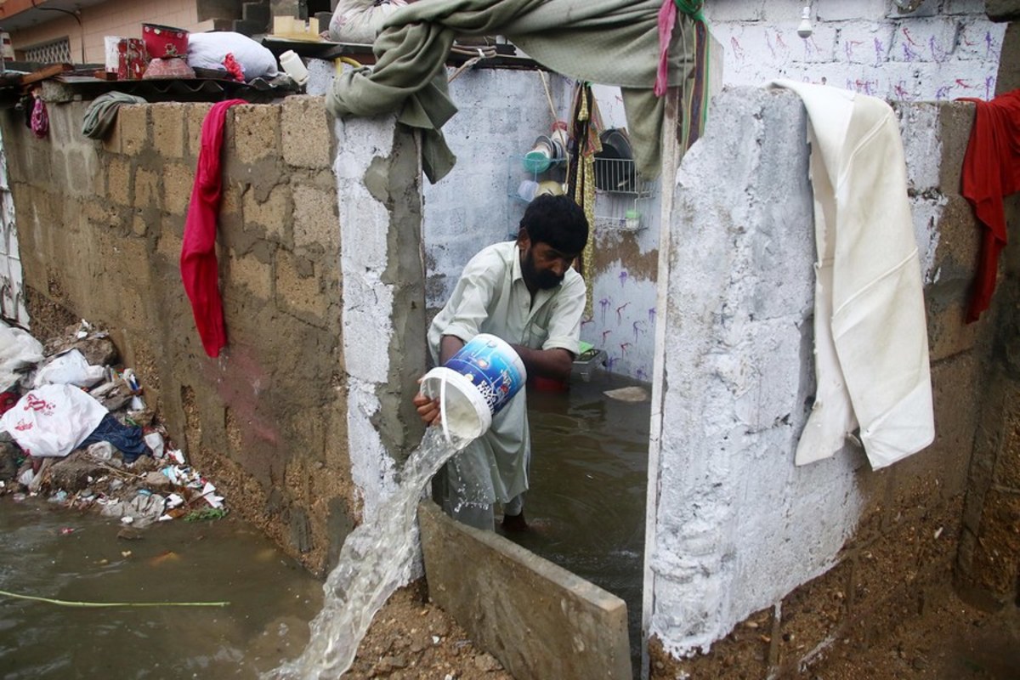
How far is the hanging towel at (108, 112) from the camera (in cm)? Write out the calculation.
Endpoints: (84, 136), (133, 95)
True size ≈ 34.5 cm
Size in pixels = sqrt((133 - 84)^2 + (136 - 95)^2) = 64 px
Focal length ≈ 850 px
Depth = focal length * true size / size in pixels = 850 * 34.5 / 64 = 458.2 cm
